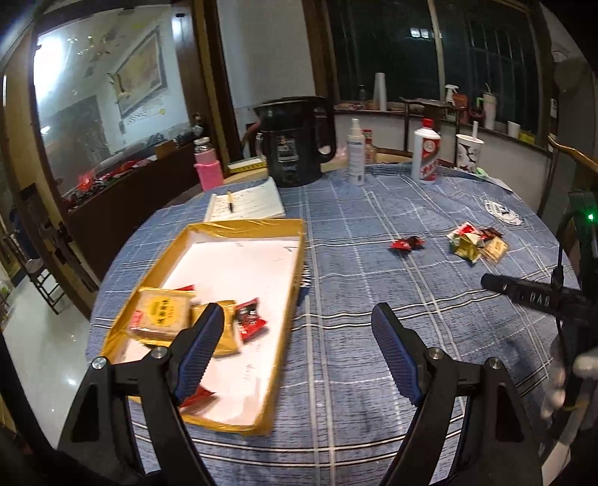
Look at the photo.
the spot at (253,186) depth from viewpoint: 621 millimeters
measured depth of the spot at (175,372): 62 millimeters
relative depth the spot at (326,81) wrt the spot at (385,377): 1133 millimeters
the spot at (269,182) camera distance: 572 millimeters
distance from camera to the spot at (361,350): 219 millimeters
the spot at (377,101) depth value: 1287 millimeters
